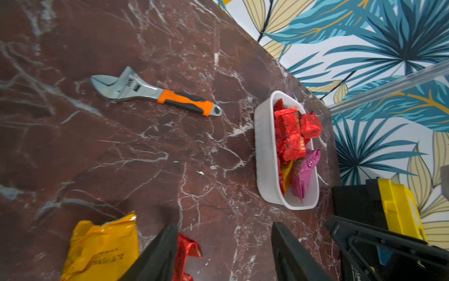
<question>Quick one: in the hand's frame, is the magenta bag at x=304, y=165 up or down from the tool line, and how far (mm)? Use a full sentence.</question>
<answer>The up/down offset of the magenta bag at x=304, y=165 from the tool axis, in the gripper frame, is 121 mm down.</answer>
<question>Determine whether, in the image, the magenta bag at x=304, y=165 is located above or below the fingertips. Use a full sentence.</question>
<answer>The magenta bag at x=304, y=165 appears above the fingertips in the image.</answer>
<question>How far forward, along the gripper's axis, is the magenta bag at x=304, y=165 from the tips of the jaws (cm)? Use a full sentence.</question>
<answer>Moving straight along its axis, the tool tip reaches the level of the magenta bag at x=304, y=165 after 23.1 cm.</answer>
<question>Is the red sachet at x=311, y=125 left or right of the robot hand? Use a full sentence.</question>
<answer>With respect to the fingers, the red sachet at x=311, y=125 is located on the right.</answer>
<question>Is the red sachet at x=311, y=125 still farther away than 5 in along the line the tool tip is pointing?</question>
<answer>Yes</answer>
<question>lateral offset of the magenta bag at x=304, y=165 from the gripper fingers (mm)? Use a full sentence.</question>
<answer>The left/right displacement of the magenta bag at x=304, y=165 relative to the tool tip is 183 mm to the right.</answer>
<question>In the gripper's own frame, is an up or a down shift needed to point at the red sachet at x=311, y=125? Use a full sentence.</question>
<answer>To aim directly at the red sachet at x=311, y=125, the end effector must shift, in its own frame, down.</answer>
